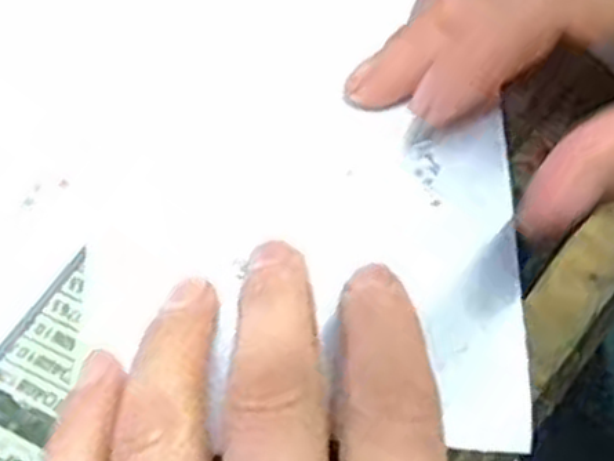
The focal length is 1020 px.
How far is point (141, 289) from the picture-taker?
0.776 feet

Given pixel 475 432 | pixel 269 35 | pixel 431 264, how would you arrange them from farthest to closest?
1. pixel 269 35
2. pixel 431 264
3. pixel 475 432

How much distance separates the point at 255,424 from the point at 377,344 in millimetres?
30

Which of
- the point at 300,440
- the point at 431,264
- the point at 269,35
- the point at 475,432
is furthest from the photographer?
the point at 269,35

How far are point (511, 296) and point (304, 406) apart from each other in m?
0.058

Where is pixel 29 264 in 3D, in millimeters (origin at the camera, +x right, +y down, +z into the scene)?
(-63, 8, 241)

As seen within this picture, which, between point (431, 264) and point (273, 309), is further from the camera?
point (431, 264)

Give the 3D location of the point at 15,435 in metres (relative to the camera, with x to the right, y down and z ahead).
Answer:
(-0.062, 0.044, 0.227)

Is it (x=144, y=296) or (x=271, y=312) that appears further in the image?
(x=144, y=296)

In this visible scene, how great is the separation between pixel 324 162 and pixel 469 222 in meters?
0.039

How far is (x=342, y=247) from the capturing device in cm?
23.5

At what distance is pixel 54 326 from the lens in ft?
0.779

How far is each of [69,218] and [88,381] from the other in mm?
43

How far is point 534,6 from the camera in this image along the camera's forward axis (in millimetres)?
201

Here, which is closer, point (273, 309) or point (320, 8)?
point (273, 309)

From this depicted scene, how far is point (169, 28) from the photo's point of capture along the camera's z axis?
27.2cm

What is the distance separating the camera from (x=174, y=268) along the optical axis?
237 mm

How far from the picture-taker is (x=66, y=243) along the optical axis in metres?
0.242

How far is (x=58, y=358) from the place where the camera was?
234 mm

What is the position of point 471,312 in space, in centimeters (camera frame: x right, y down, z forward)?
(3.6, 1.8, 22.1)

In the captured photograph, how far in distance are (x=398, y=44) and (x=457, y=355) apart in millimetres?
76

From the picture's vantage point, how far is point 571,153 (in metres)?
0.207

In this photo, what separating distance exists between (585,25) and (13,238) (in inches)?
5.43
